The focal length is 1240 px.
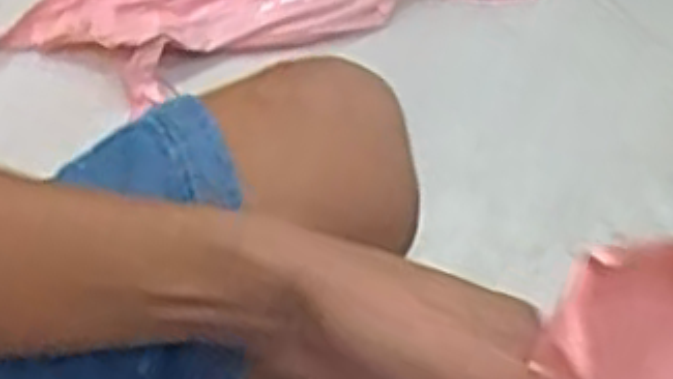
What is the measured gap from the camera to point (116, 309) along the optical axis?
415mm

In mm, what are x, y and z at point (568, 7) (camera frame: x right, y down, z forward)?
(257, -203, 1381)

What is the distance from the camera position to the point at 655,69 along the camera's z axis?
4.372ft

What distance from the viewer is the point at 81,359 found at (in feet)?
1.47

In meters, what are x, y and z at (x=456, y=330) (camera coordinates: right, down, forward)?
(0.038, 0.045, 0.397)

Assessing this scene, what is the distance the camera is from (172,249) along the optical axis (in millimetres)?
408

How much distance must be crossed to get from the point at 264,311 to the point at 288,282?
0.01 m

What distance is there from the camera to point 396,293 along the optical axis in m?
0.40

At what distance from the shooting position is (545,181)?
49.64 inches

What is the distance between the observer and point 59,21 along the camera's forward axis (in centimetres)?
122.2

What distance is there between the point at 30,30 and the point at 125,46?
4.16 inches

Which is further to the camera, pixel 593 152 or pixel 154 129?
pixel 593 152

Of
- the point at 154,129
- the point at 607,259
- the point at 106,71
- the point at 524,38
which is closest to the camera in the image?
the point at 607,259

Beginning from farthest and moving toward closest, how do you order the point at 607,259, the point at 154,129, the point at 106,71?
the point at 106,71 > the point at 154,129 > the point at 607,259

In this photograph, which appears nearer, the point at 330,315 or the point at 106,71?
the point at 330,315

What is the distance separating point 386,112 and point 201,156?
3.18 inches

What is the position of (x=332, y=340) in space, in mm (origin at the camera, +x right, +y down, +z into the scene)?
(-1, 49, 404)

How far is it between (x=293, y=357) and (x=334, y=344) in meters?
0.02

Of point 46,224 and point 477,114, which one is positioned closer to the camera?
point 46,224

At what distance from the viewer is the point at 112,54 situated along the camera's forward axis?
3.927ft

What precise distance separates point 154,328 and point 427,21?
968 millimetres

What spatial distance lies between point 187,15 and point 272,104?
811mm

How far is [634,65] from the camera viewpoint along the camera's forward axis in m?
1.32
